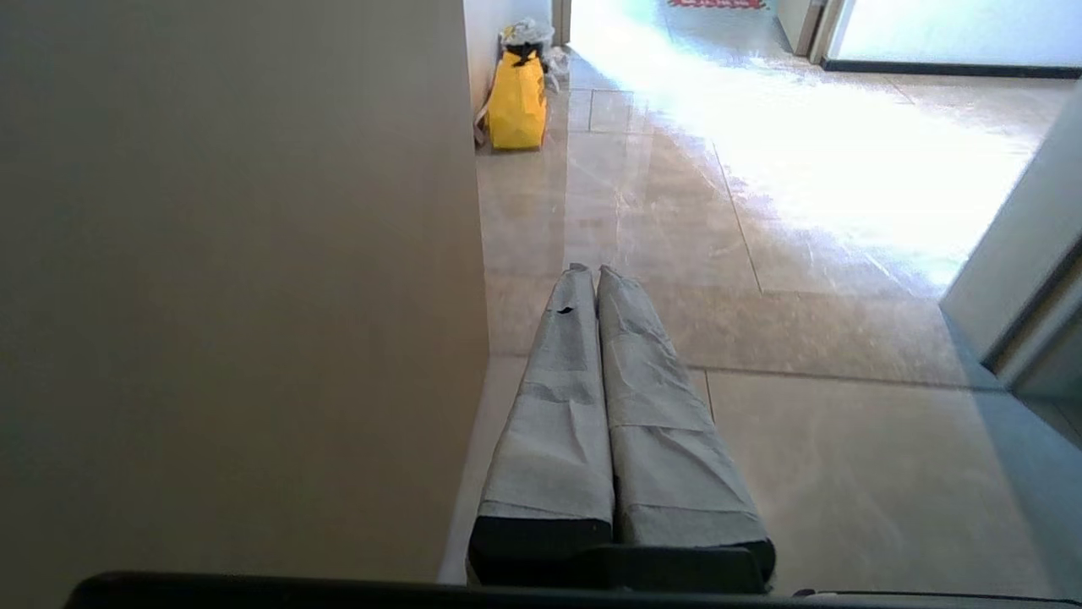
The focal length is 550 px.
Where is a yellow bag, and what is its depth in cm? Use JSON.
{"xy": [516, 102], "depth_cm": 165.0}
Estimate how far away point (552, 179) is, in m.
1.62
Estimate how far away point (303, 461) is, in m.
0.35
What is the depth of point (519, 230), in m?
1.41
